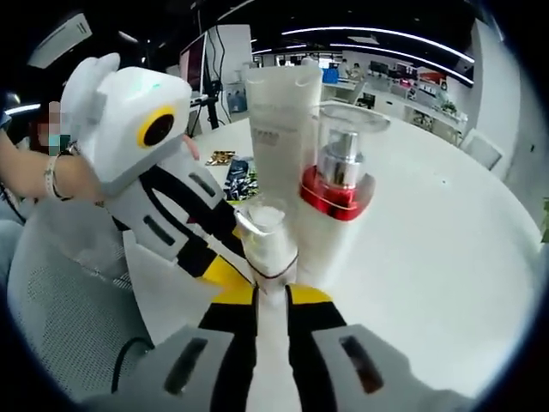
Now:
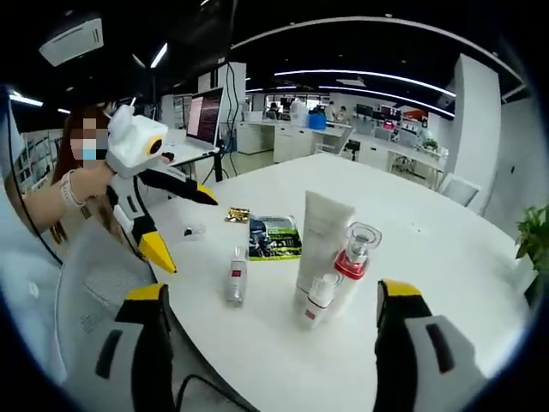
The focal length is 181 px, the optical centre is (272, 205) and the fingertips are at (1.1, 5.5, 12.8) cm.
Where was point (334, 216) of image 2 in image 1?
[290, 98]
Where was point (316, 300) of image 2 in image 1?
[258, 266]
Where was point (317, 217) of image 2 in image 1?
[264, 105]
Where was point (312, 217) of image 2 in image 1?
[257, 106]
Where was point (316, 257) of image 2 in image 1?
[268, 182]
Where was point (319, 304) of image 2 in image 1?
[263, 272]
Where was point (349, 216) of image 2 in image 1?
[315, 90]
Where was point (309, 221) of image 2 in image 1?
[254, 116]
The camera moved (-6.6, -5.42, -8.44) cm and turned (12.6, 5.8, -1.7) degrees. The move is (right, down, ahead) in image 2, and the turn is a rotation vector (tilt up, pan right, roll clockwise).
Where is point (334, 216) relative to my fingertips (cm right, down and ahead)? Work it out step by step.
In image 1: (290, 98)
Lens distortion: too large to triangulate
Estimated depth ≈ 18.6 cm
Right of the camera ≈ 6.6 cm
Down from the camera ≈ 1.2 cm
From the fingertips = (right, down, depth) − fingertips = (6.6, 1.2, 18.6) − (1.1, 5.5, 12.8) = (5.5, -4.3, 5.8) cm
Between the fingers? no
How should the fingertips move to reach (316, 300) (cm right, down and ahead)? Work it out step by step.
In image 1: (258, 266)
Lens distortion: large, but it has little effect on this depth
Without the rotation = (258, 266) rotated by (-12.6, -5.8, 1.7) degrees = (234, 315)
Shift in x = 234 − 316 = -82 px
Pixels from centre = 234 − 272 = -38 px
Depth = (focal length × move right − pixels from centre × move ahead) / shift = (181 × (-6.6) − (-38) × (-8.44)) / (-82) = (-1194.6 − 320.72) / (-82) = -1515.32 / (-82) = 18.5 cm
Right of the camera ≈ 5.0 cm
Down from the camera ≈ 11.2 cm
From the fingertips = (right, down, depth) − fingertips = (5.0, 11.2, 18.5) − (1.1, 5.5, 12.8) = (3.9, 5.7, 5.7) cm
Between the fingers? no
